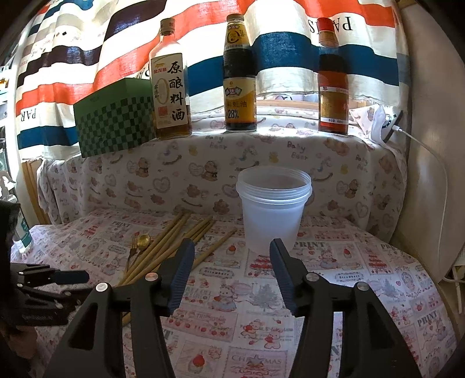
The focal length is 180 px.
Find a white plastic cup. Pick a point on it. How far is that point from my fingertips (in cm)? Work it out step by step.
Where the fingertips would meet: pixel (234, 245), depth ≈ 12.9 cm
White plastic cup: pixel (273, 194), depth ≈ 18.4 cm
Ahead = object depth − fingertip depth = 18.4 − 12.9 = 5.5 cm
Right of the fingertips ≈ 4.2 cm
Down from the fingertips ≈ -3.8 cm
Straight-line distance = √(ahead² + right² + down²) = √(5.5² + 4.2² + (-3.8)²) = 7.9 cm
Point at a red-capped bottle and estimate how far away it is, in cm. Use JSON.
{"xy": [333, 82], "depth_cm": 23.6}
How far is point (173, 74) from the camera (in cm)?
24.3
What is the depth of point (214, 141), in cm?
27.6
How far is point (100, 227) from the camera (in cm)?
29.8
